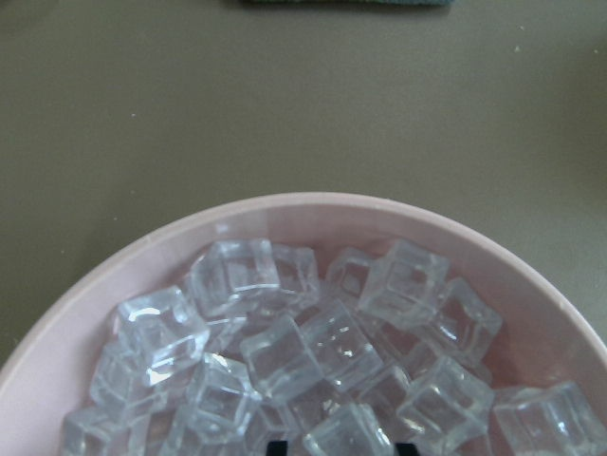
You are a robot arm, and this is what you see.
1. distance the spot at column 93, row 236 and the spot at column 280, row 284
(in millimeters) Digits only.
116
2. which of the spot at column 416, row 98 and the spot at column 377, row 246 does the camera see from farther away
spot at column 416, row 98
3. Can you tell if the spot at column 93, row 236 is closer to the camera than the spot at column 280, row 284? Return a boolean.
False
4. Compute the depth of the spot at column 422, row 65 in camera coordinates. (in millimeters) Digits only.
238
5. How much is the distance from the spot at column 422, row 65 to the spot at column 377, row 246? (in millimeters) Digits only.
128
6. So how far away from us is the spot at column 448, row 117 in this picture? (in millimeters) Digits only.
236
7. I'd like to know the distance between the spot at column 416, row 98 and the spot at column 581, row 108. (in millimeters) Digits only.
93
